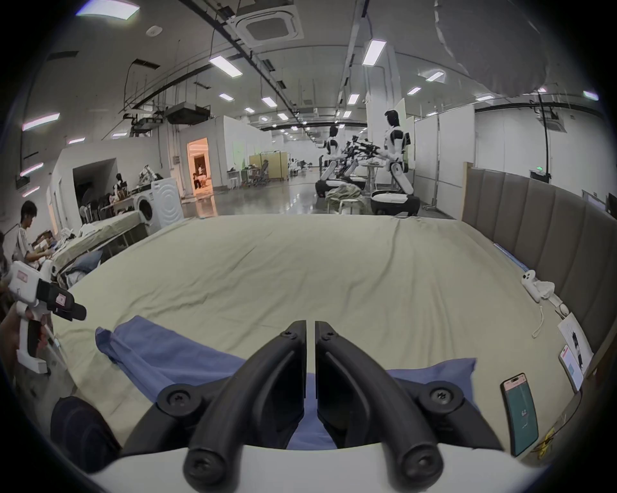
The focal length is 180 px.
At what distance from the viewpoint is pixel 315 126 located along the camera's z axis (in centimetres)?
682.7

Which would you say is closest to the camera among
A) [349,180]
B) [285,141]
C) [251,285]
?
[251,285]

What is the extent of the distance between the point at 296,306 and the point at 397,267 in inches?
12.32

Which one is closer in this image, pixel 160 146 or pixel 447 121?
pixel 447 121

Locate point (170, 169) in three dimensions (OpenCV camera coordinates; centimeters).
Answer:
(-549.8, -308.3, 553.8)

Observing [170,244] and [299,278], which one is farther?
[170,244]

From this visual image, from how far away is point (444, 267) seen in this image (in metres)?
0.464

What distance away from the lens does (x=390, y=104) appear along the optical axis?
428.5 cm

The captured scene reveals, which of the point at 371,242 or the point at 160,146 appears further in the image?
the point at 160,146

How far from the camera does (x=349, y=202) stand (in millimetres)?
1453

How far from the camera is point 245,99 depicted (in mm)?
6372

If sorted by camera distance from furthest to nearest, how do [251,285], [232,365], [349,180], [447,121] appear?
[349,180] → [447,121] → [251,285] → [232,365]

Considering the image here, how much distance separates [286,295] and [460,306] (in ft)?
1.351

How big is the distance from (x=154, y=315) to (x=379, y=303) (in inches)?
20.73

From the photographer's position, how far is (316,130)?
691.7cm

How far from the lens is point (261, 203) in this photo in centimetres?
394.5

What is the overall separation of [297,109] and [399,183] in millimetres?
7348

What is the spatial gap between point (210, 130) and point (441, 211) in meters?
7.968

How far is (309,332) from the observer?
0.952 ft

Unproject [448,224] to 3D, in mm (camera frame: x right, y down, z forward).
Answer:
(796, -126, 837)

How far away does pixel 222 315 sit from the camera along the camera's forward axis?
34.3 centimetres

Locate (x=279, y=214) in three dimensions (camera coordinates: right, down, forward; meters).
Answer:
(-0.168, -0.186, 1.052)

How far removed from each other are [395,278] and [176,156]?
862.1cm
